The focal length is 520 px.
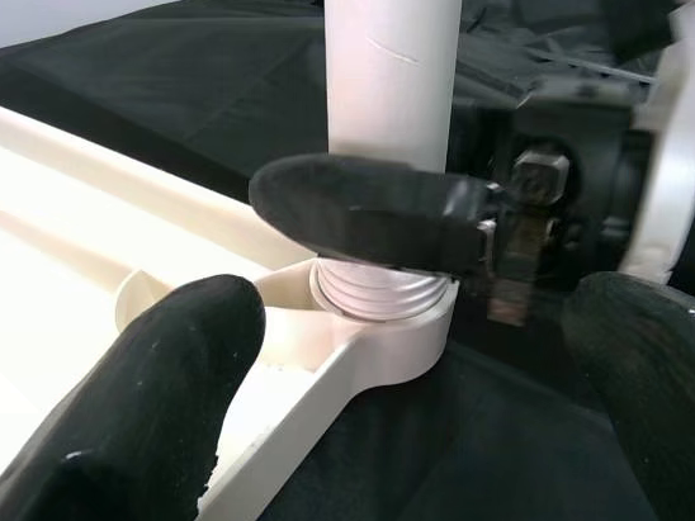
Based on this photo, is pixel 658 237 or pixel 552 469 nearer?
pixel 658 237

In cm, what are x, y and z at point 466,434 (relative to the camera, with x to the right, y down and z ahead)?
(4.1, 5.9, 17.2)

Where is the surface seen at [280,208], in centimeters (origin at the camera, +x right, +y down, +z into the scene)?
(-1.7, -1.3, 13.5)

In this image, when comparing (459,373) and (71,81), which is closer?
(459,373)

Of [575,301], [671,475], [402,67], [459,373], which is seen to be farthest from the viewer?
[459,373]

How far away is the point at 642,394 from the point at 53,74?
0.429 m

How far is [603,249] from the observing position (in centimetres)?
11.9

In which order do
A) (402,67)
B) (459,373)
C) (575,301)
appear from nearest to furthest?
(575,301), (402,67), (459,373)

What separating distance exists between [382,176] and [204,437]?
0.230 ft

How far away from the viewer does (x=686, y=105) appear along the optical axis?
0.342 ft

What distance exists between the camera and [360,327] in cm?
17.3

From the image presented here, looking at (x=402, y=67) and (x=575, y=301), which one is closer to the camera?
(x=575, y=301)

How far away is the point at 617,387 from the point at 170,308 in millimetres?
70

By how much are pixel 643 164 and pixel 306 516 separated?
13.5 cm

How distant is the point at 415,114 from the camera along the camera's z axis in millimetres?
133

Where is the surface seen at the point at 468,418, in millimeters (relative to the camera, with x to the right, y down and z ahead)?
(43, 56, 176)

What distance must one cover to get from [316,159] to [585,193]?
0.212ft

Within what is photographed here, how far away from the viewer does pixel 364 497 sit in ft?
0.520

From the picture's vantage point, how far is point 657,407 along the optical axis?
6.9 cm

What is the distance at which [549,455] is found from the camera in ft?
0.535

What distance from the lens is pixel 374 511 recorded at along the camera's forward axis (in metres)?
0.155

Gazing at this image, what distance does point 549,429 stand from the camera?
17.0 cm

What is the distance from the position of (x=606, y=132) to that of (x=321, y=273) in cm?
9.6
